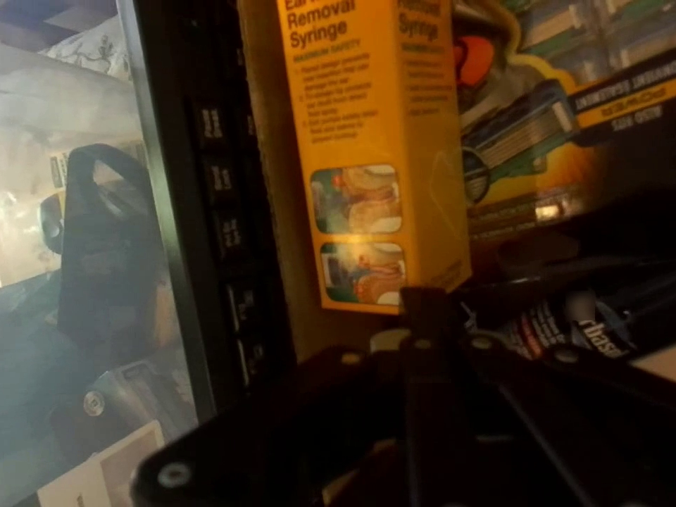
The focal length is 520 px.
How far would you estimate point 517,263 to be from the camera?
0.181 m

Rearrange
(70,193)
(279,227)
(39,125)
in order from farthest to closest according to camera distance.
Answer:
(39,125), (70,193), (279,227)

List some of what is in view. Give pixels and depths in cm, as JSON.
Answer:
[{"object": "yellow syringe box", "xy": [374, 141], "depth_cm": 16.4}, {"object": "dark can", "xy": [605, 330], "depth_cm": 17.2}, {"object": "black keyboard", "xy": [225, 210], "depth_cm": 17.4}]

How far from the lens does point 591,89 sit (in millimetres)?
157

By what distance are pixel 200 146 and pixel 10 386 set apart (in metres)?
0.240

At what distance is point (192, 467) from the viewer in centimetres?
8.6

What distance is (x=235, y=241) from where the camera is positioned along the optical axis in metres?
0.175

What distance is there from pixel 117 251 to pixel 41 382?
9.8cm

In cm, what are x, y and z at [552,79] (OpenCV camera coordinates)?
(6.8, -5.5, 16.4)

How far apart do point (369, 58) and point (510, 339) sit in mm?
112

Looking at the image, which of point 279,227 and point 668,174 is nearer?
point 668,174

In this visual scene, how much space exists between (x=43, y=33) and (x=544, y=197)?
0.460 metres

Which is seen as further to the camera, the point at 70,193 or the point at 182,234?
the point at 70,193

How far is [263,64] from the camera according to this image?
0.182 metres

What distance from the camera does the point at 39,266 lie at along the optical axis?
1.519 feet

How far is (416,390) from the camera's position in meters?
0.101

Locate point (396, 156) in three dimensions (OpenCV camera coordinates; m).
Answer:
(0.018, -0.030, 0.162)

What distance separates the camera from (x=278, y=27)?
19.0cm
